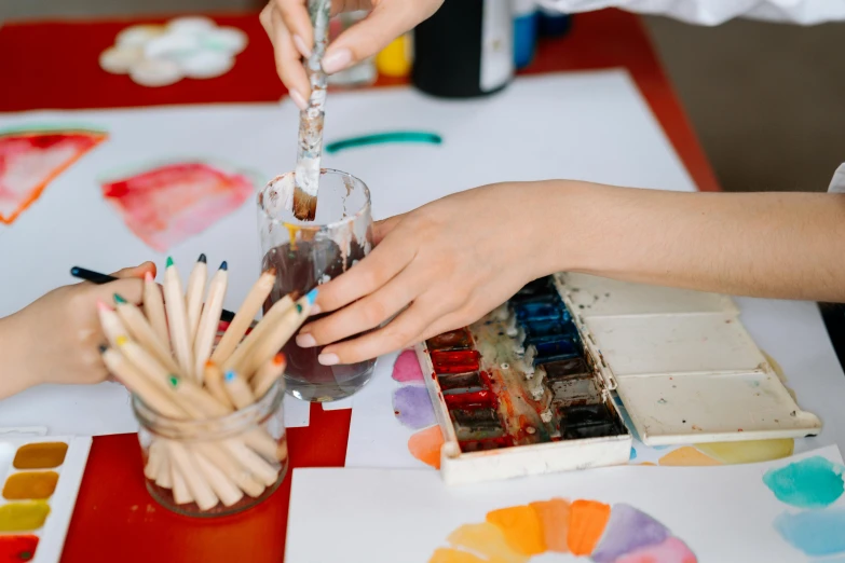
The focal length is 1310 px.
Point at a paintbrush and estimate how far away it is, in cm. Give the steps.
Position in the image: (107, 279)
Edges: (70, 269), (232, 314)
Span in the image = sqrt((232 - 70)^2 + (314 - 269)^2) = 168 px
True span: about 9.4 cm
Depth = focal length * true span / span in the image = 1310 * 9.4 / 168 = 73.3 cm
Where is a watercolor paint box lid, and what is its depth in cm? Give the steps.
Position in the image: (682, 364)
Edges: (555, 282), (809, 435)
Span in the image = sqrt((809 - 555)^2 + (435 - 282)^2) = 297 px
True span: about 18.2 cm
Depth = focal length * true span / span in the image = 1310 * 18.2 / 297 = 80.3 cm
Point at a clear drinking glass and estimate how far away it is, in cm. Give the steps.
Position in the image: (316, 268)
Edges: (321, 170), (321, 401)
Span in the image = 401 - 170 = 231 px
True span: about 13.4 cm
Depth = focal length * true span / span in the image = 1310 * 13.4 / 231 = 76.0 cm
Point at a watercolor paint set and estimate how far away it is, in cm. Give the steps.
Position in the image: (585, 371)
Edges: (430, 390), (769, 368)
Span in the image = sqrt((769 - 430)^2 + (390 - 368)^2) = 340 px
True span: about 20.5 cm
Depth = focal length * true span / span in the image = 1310 * 20.5 / 340 = 79.0 cm
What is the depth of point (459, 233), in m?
0.785
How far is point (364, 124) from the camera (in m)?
1.087
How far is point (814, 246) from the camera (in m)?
0.818
